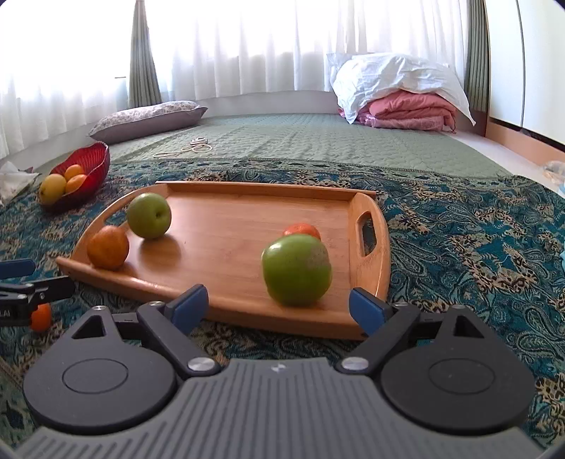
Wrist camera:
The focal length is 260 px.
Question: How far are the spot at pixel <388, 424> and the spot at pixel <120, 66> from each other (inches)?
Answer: Estimated: 79.4 inches.

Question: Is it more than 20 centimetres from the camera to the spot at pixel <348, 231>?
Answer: Yep.

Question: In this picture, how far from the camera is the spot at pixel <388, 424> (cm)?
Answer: 3.6 centimetres.

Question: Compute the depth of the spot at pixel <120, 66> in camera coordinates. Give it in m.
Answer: That's 1.312 metres.

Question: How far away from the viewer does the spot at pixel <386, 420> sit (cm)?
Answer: Around 3.7 centimetres.

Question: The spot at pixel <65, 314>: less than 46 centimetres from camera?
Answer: Yep.

